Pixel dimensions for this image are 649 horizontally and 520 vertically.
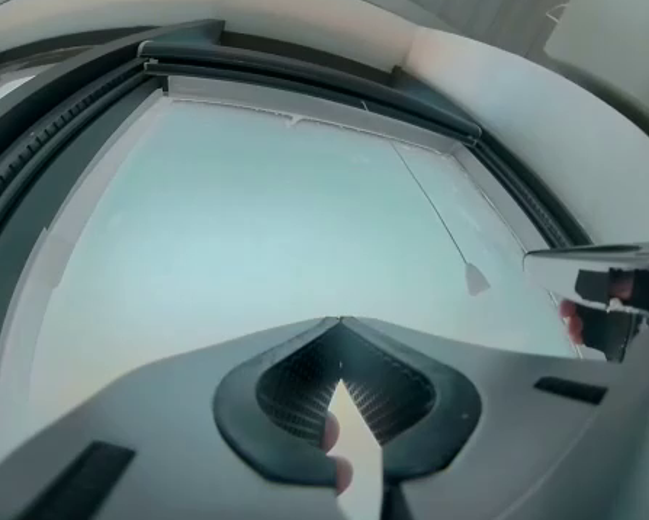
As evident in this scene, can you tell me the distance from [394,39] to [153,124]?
1.13 m

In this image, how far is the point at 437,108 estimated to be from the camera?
41.7cm

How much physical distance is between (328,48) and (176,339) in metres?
1.19

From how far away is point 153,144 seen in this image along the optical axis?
24.5 cm

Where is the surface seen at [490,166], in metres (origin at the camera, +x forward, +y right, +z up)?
(0.432, 0.420, 0.221)

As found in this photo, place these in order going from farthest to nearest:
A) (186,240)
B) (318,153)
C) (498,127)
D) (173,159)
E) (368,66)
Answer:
(368,66) > (498,127) > (318,153) > (173,159) > (186,240)

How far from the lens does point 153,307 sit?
159mm

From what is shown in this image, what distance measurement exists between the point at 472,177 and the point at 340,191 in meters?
0.43

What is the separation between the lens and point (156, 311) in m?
0.16

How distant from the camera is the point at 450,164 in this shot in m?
0.50

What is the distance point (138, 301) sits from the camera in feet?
0.51

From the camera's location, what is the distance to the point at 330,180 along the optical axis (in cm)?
31.2

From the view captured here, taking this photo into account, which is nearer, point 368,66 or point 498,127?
point 498,127

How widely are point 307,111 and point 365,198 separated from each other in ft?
0.82

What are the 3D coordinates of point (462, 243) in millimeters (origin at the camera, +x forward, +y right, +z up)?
(325, 227, 21)

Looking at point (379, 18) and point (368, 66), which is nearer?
point (379, 18)

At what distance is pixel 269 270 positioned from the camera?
210 millimetres

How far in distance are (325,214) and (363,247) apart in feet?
0.21

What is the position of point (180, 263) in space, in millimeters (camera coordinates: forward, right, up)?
(185, -131, -7)

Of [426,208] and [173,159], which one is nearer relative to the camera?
[173,159]

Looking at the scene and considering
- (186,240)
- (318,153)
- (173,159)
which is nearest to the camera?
(186,240)

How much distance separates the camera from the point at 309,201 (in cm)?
27.7

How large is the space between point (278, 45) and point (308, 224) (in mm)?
1016
